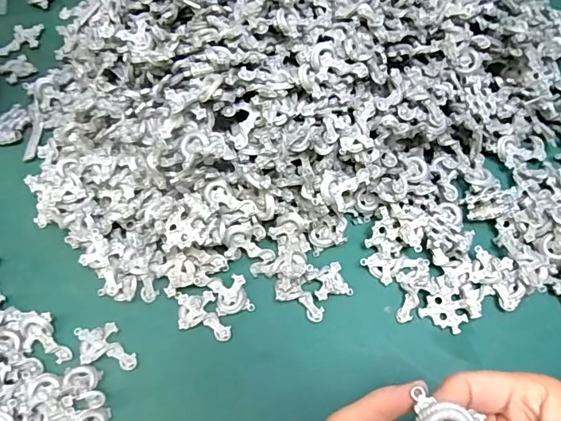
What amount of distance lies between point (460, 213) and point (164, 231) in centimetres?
24.1

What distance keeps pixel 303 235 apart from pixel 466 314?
0.451 ft

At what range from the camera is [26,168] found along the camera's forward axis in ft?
1.354

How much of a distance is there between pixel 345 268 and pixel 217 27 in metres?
0.218

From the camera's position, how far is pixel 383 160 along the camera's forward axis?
37.3cm

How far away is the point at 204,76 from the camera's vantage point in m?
0.350

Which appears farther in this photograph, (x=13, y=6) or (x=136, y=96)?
(x=13, y=6)

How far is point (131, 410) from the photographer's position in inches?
12.93

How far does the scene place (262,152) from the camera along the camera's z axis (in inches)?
13.55

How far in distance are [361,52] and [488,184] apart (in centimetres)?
15.6

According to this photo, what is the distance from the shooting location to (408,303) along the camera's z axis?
1.160 feet

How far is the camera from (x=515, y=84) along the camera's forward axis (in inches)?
17.13

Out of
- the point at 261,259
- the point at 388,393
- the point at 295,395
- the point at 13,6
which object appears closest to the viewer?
the point at 388,393

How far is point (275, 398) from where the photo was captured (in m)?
0.331

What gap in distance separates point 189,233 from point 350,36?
0.194 metres

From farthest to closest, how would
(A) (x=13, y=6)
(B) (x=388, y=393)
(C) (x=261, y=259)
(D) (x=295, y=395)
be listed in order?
(A) (x=13, y=6) → (C) (x=261, y=259) → (D) (x=295, y=395) → (B) (x=388, y=393)

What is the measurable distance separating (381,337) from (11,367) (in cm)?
26.7

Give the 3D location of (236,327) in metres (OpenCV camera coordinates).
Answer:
(-0.033, 0.089, 0.351)

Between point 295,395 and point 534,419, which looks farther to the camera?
point 295,395

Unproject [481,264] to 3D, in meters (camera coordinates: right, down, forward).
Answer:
(0.157, 0.042, 0.362)

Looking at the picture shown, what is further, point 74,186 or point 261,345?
point 74,186

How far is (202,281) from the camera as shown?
0.360 m

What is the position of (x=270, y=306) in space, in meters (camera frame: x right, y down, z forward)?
(-0.008, 0.074, 0.358)
